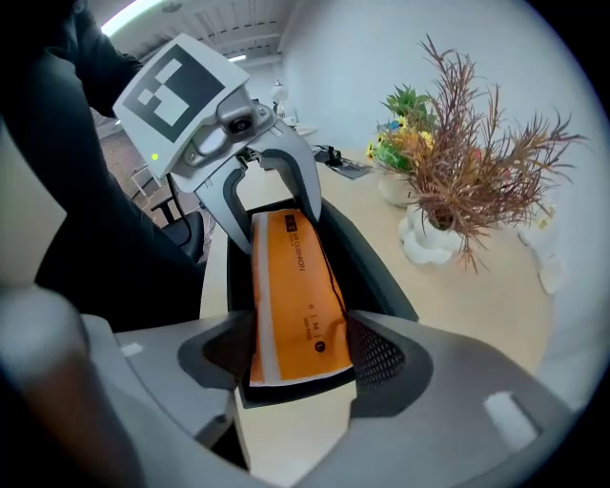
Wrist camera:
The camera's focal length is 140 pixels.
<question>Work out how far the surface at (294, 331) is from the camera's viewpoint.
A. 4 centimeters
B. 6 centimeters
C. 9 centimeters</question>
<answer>C</answer>
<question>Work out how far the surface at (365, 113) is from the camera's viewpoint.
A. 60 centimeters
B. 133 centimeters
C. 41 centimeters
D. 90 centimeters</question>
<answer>D</answer>
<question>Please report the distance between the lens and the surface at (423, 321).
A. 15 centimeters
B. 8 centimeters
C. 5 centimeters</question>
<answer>A</answer>
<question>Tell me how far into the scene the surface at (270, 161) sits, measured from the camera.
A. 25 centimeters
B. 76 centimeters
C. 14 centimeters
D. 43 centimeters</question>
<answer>C</answer>
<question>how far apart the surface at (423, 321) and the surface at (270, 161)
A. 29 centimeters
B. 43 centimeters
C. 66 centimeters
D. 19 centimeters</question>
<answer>A</answer>
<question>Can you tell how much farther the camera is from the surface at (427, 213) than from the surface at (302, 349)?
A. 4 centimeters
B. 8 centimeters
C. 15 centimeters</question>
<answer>B</answer>
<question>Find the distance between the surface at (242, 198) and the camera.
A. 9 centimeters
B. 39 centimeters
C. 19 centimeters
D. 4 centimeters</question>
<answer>B</answer>
